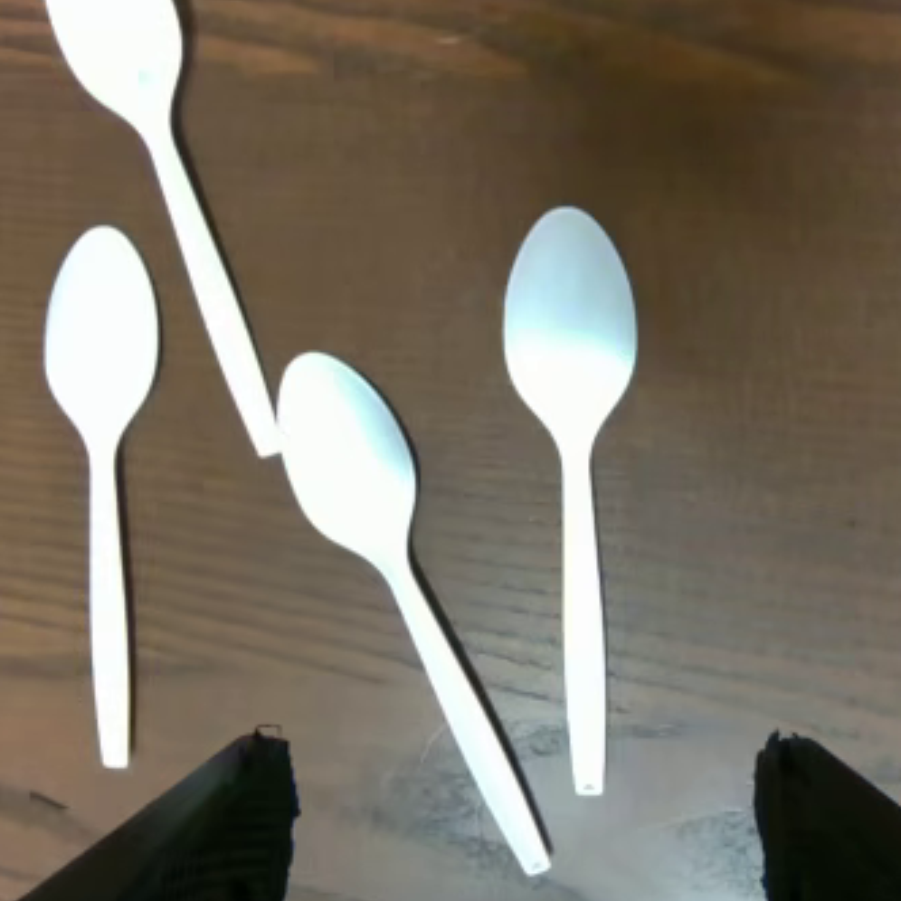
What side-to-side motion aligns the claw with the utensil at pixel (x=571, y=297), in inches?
0.7 inches right or so.

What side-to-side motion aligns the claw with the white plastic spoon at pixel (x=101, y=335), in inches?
5.0 inches left or so.

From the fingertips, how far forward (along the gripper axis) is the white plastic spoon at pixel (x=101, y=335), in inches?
Approximately 7.5 inches.

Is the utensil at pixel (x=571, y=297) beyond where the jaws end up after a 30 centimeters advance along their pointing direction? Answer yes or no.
no

